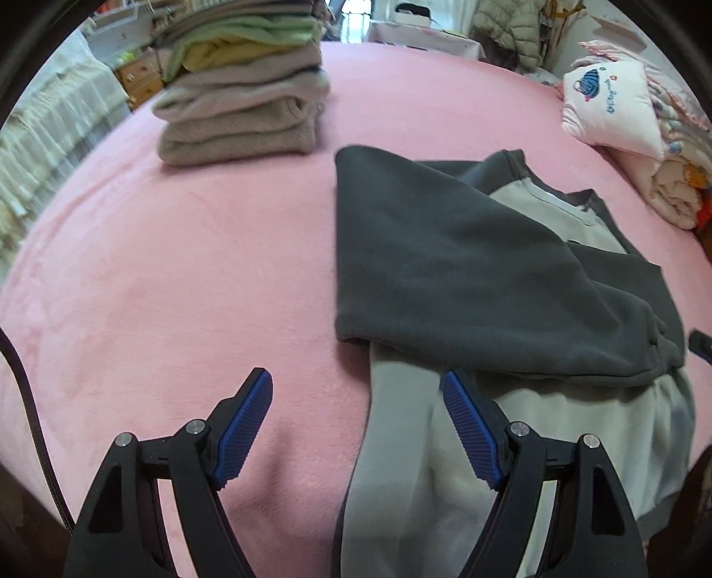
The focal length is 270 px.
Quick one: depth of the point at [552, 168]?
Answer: About 36.6 cm.
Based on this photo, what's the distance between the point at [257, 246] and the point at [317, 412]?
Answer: About 14.9 cm.
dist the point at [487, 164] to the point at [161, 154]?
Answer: About 43.3 cm.
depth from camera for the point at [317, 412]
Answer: About 16.3 cm.
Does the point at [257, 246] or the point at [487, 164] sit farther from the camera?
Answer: The point at [487, 164].
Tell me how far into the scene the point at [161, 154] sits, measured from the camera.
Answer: About 27.0 cm.
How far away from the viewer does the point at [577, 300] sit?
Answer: About 17.2 cm.
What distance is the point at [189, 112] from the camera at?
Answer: About 22.4 cm.
